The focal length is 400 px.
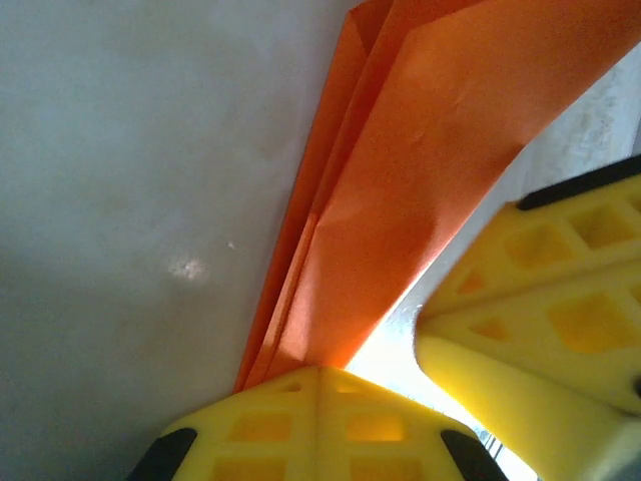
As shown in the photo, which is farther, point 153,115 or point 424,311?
point 424,311

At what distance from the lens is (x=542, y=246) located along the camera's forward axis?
0.275ft

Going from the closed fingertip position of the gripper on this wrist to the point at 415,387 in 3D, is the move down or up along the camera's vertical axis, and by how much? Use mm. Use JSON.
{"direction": "down", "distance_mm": 20}

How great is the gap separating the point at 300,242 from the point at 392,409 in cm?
3.5

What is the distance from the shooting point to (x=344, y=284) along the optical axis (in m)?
0.087

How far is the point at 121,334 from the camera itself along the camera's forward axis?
5.9 cm

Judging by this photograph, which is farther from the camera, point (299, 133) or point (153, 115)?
point (299, 133)

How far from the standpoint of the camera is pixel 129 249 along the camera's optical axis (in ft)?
0.185

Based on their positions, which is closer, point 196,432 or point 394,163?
point 196,432

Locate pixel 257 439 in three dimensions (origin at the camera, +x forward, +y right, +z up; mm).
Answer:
(73, -10, -36)

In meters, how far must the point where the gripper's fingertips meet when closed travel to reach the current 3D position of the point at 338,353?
0.009

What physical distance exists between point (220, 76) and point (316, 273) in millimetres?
41

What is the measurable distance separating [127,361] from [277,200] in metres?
0.037

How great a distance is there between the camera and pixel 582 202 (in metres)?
0.081

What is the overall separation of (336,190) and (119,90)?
0.041 m

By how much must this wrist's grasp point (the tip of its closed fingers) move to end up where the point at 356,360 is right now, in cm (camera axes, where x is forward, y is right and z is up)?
(1.7, 1.1, 0.2)

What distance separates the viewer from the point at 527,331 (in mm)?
67

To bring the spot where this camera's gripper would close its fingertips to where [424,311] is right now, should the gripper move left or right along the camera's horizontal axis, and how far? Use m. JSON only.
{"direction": "right", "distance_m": 0.022}

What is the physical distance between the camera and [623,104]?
0.335 metres

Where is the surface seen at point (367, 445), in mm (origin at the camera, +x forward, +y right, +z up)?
(60, 8, -31)

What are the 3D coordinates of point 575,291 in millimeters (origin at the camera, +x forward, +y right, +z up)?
(68, 45, -8)

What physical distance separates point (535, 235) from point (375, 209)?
35 millimetres

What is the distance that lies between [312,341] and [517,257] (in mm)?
49

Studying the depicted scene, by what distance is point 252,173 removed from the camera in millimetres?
69

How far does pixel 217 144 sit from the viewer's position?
0.063 metres
